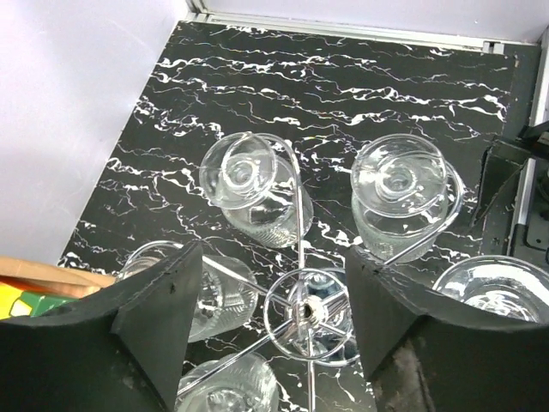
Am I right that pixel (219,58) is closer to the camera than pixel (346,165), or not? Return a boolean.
False
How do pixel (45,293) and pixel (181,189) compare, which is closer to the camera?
Pixel (45,293).
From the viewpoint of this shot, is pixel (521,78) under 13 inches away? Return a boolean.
False
